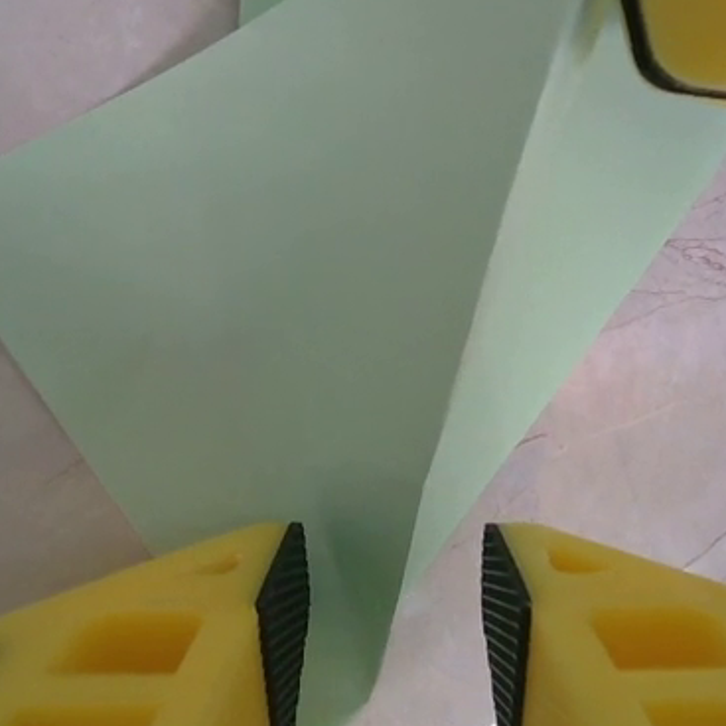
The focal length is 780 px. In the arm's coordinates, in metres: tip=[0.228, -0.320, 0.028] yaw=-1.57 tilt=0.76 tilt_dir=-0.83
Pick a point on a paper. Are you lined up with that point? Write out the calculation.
Paper: pixel (237, 271)
Spot straight below the gripper: (359, 544)
Gap right in the image: about -0.018 m
Gap up in the image: about 0.035 m
Image right, in the arm's axes = (cos(yaw), sin(yaw)) = (cos(-1.57), sin(-1.57)) = (0.001, -1.000)
Image up, in the arm's axes = (-sin(yaw), cos(yaw)) = (1.000, 0.001)
Move = gap right * image right + gap up * image up = -0.018 * (0.001, -1.000) + 0.035 * (1.000, 0.001) = (0.035, 0.018) m
Goal = tip + move = (0.228, -0.320) + (0.035, 0.018) = (0.263, -0.302) m
Distance to move = sqrt(0.035^2 + 0.018^2) = 0.039 m
Lined up (within 0.02 m)? 0.039 >= 0.02, so no
